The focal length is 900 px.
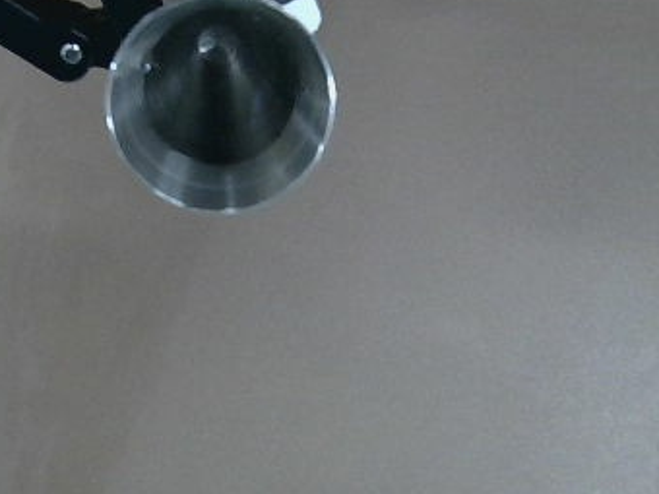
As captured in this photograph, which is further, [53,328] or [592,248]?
[592,248]

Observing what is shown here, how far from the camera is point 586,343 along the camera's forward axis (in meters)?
0.429

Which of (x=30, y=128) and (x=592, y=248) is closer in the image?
(x=30, y=128)

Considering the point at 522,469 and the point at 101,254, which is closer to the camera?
the point at 101,254

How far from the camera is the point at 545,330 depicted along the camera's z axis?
0.425 meters

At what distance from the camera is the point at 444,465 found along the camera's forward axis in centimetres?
43.2

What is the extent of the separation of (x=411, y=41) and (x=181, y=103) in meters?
0.217

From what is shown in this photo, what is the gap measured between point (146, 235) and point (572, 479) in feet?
0.767

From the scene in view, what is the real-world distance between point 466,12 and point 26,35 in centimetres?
22.8

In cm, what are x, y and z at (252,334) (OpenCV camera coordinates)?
(-3.5, 4.0, 40.7)

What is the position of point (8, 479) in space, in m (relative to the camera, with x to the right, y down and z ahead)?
(-0.150, 0.109, 0.404)

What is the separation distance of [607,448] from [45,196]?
0.287 meters

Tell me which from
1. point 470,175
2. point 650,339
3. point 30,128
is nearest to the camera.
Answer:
point 30,128

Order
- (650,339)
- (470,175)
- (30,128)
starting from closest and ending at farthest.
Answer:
1. (30,128)
2. (470,175)
3. (650,339)

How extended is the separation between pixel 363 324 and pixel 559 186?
106 millimetres

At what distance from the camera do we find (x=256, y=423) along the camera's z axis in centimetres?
41.5

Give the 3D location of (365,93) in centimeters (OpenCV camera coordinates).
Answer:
(1.5, -6.6, 39.3)

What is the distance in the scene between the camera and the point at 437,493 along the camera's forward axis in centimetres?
43.4

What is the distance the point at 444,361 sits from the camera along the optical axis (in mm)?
422

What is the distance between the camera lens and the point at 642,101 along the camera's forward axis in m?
0.410

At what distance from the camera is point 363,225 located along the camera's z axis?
404 mm

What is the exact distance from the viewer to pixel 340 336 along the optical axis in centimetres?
41.3

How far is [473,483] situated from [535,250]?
115mm
